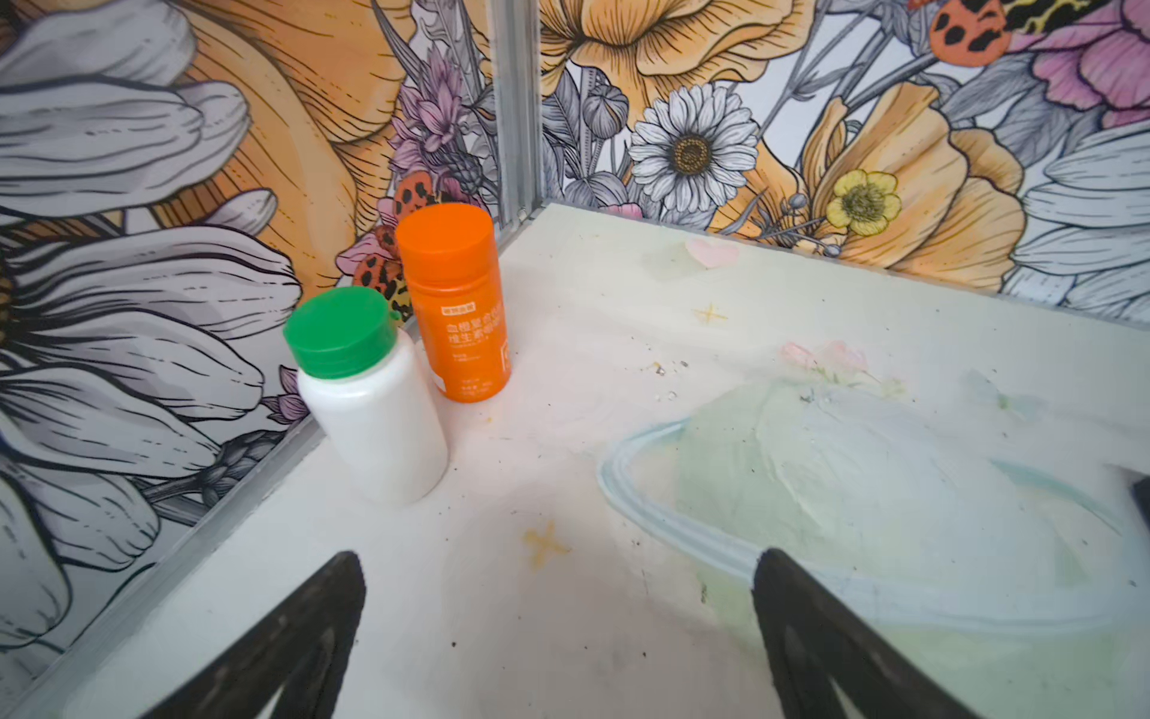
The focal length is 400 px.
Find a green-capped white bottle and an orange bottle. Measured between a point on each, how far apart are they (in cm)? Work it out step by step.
Green-capped white bottle: pixel (373, 423), depth ≈ 17.8 cm
Orange bottle: pixel (457, 298), depth ≈ 21.4 cm
Gap across the image ≈ 6.2 cm
Depth gap = 21.4 - 17.8 = 3.6 cm
Total distance = sqrt(gap across the image^2 + depth gap^2) = sqrt(6.2^2 + 3.6^2) = 7.2 cm
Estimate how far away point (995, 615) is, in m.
0.185
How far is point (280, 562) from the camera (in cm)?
20.1
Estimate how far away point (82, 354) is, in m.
0.191
